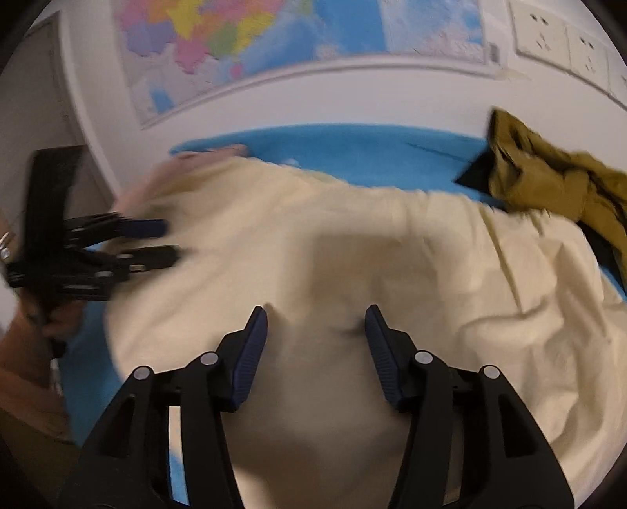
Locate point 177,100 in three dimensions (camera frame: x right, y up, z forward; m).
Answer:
(-0.334, 0.390, 0.437)

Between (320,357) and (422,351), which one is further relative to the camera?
(320,357)

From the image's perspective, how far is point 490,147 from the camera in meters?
0.24

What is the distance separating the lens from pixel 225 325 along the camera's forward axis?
12.2 cm

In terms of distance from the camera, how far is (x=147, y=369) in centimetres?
6.7

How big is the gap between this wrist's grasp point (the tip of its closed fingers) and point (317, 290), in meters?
0.02

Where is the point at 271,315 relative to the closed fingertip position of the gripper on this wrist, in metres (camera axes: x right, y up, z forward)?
(-0.023, 0.005, -0.003)

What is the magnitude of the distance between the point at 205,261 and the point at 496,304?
192 millimetres

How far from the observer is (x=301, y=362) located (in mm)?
106

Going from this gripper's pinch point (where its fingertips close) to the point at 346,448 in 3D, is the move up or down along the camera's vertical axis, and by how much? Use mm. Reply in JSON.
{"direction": "down", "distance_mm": 40}

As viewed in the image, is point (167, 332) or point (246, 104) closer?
point (167, 332)

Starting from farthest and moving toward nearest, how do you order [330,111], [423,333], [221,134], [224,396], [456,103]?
[221,134], [330,111], [456,103], [423,333], [224,396]

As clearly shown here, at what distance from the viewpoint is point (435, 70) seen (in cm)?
21.7

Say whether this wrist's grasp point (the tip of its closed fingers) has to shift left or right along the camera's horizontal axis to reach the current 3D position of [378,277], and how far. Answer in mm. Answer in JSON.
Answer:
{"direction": "right", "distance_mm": 37}

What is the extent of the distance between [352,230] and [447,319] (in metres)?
0.09

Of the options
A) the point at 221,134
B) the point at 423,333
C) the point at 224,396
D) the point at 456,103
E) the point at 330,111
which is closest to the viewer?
the point at 224,396

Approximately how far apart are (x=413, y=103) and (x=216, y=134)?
0.42 meters

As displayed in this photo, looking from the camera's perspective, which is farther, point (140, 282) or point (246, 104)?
point (246, 104)

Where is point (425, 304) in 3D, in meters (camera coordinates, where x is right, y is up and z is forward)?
(0.061, -0.025, 0.119)

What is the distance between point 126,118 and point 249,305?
93.0cm

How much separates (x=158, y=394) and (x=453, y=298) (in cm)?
14.6

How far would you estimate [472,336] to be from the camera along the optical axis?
3.90 inches

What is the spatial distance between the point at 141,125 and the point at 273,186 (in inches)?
28.79

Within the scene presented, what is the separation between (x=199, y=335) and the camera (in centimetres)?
11.8

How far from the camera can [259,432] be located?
0.271ft

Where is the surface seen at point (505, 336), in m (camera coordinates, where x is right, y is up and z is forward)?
(0.103, -0.042, 0.093)

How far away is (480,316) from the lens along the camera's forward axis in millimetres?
106
